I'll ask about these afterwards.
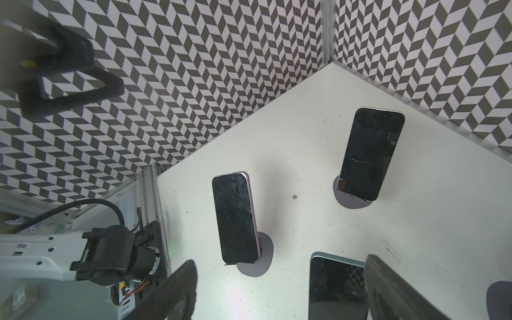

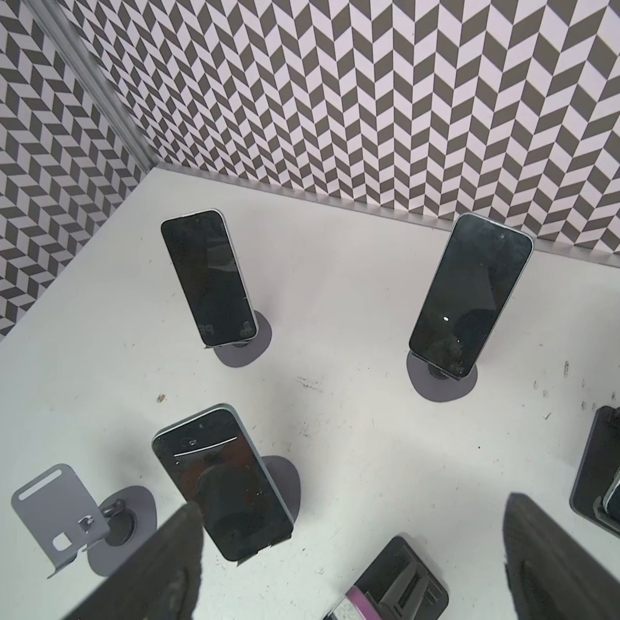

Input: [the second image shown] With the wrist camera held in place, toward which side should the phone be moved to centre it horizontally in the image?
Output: Right
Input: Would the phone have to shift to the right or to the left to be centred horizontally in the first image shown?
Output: Left
